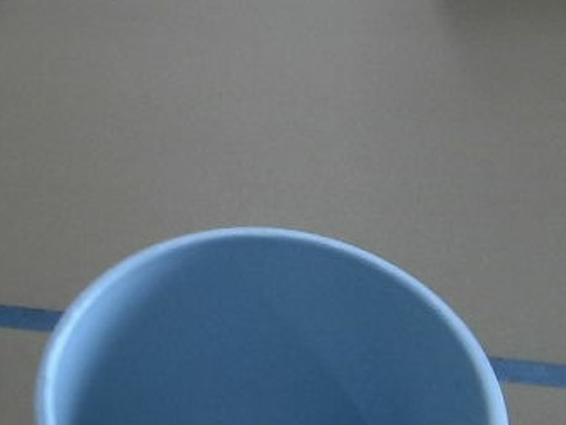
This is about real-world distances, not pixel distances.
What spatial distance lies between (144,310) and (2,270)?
15.4 centimetres

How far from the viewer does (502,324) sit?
0.298m

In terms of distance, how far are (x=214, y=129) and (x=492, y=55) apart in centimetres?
17.8

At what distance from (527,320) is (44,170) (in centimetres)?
20.9

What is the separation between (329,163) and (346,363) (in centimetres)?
19.9

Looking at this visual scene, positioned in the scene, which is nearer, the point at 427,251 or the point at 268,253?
the point at 268,253

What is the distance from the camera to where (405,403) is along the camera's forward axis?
0.166 m

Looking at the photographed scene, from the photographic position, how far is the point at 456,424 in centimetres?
14.9

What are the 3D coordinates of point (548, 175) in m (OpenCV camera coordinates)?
(0.120, -0.017, 0.373)

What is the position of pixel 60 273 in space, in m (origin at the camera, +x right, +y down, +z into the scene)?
(-0.086, 0.024, 0.295)

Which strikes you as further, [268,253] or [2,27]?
[2,27]

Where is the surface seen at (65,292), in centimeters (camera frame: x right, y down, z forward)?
(-8.1, 3.0, 28.8)

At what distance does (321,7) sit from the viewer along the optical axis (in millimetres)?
491

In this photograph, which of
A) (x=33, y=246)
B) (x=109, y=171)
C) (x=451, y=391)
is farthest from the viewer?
(x=109, y=171)

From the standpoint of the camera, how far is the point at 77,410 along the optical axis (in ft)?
0.497

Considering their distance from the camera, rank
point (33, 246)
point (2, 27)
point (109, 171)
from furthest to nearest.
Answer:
point (2, 27)
point (109, 171)
point (33, 246)

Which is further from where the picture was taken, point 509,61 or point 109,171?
point 509,61

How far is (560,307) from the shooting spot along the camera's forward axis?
308 millimetres

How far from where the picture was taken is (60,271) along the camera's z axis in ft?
0.971

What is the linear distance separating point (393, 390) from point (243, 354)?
0.034m

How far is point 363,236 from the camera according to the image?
12.95 inches

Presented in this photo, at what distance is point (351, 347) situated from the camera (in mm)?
172

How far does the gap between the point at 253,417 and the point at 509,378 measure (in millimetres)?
122
